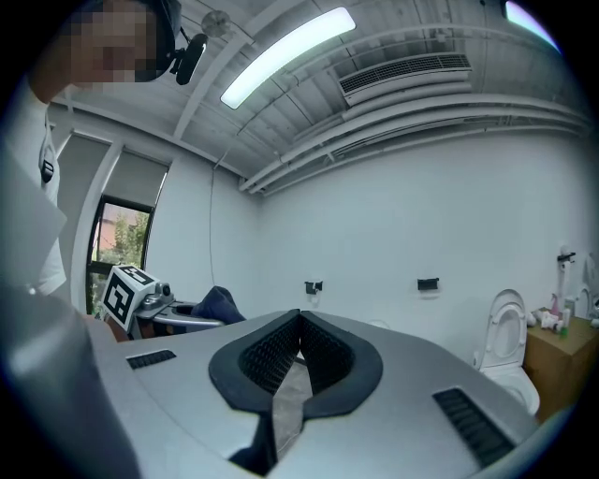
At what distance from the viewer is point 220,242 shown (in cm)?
174.3

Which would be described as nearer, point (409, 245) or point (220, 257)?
point (409, 245)

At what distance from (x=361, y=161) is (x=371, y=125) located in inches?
17.59

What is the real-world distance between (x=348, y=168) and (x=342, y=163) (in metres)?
0.11

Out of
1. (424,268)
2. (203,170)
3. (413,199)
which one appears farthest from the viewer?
(203,170)

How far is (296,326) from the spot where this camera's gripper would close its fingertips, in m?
0.01

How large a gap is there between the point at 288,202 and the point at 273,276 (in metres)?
1.10

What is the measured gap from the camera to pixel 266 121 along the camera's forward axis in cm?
133.6

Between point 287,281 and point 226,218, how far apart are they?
4.040 ft

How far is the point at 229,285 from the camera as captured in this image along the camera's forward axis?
5.741ft

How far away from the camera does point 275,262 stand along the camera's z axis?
1.98m

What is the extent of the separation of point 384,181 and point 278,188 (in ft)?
4.88

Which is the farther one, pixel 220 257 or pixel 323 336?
pixel 220 257

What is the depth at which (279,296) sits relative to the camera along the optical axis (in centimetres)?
184.1

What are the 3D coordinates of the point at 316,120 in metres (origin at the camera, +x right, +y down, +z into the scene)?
(0.170, -1.434, 1.336)

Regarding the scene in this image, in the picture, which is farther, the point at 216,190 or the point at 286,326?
the point at 216,190

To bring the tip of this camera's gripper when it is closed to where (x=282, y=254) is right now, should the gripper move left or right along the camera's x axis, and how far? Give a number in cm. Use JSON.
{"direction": "left", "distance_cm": 27.0}

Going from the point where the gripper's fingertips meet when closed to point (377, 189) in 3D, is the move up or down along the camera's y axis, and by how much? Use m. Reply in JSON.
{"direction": "up", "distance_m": 0.623}

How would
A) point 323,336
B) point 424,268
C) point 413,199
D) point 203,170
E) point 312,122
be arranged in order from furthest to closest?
1. point 203,170
2. point 312,122
3. point 413,199
4. point 424,268
5. point 323,336

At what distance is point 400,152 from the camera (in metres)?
1.23

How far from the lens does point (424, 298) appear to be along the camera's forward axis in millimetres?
939

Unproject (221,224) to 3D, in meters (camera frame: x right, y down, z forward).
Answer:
(-1.113, -0.264, 1.783)

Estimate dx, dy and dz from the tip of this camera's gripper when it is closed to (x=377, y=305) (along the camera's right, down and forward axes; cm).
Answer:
(70.7, 52.5, 105.4)

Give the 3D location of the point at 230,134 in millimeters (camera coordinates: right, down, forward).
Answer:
(-901, -1376, 1410)

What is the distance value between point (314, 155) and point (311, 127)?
1.172ft

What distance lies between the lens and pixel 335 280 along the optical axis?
1448 millimetres

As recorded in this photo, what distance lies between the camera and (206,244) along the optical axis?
157.9cm
